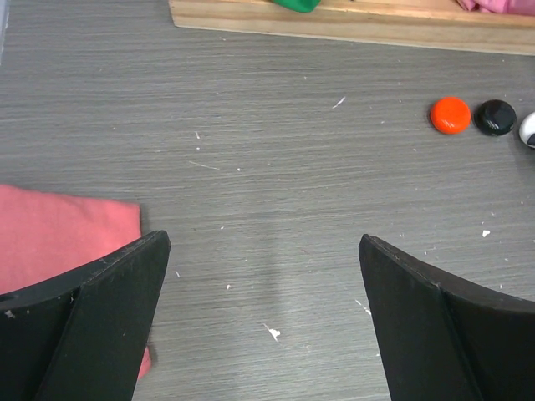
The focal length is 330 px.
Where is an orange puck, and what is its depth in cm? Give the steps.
Pixel: (450, 112)
Edge pixels: (430, 115), (471, 115)
Apparent size = 471 - 430 = 41 px
Actual size: about 5.0 cm
Distance from the camera = focal length * actual size / apparent size = 330 * 5.0 / 41 = 40.2 cm
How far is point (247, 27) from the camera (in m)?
0.434
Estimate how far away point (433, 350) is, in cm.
8.4
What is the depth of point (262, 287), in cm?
35.8
